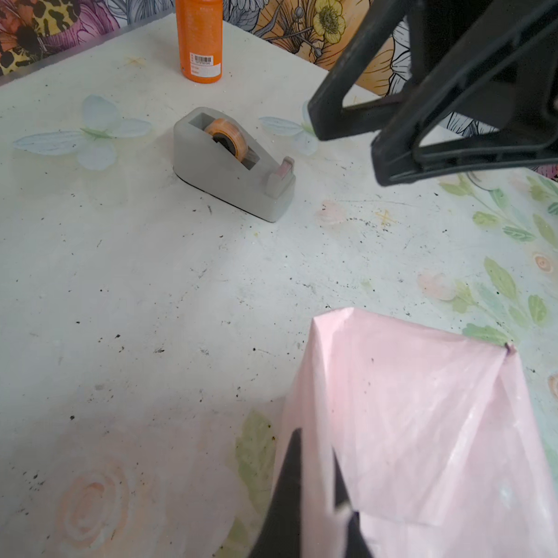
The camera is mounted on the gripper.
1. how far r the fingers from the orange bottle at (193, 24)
Distance is 43.7 cm.
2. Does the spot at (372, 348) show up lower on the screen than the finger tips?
No.
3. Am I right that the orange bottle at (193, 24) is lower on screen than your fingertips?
No.
